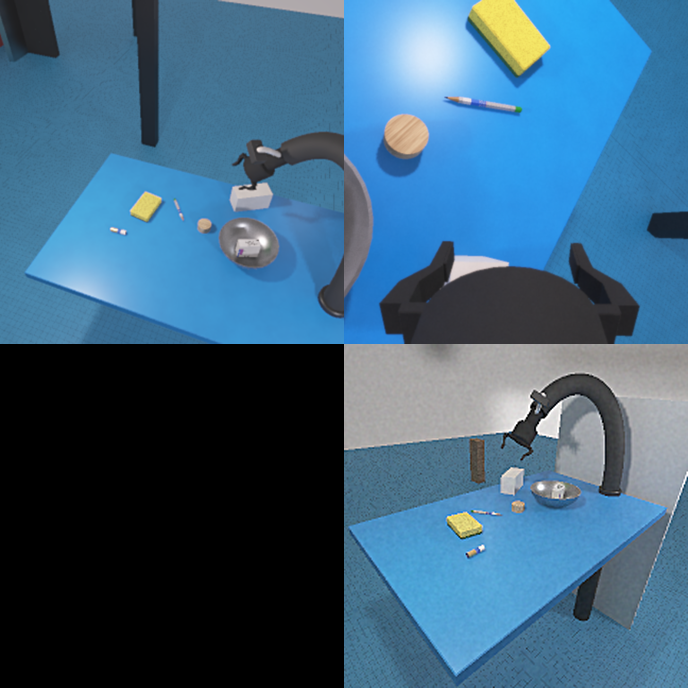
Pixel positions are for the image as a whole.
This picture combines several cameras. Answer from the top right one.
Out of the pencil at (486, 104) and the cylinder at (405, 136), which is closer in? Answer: cylinder
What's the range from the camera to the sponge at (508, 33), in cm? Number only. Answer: 37.8
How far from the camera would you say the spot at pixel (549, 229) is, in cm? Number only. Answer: 38.5
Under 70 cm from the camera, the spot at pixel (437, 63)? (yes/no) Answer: Yes
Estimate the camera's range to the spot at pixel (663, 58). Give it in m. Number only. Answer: 1.822
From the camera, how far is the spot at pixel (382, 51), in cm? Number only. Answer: 32.6
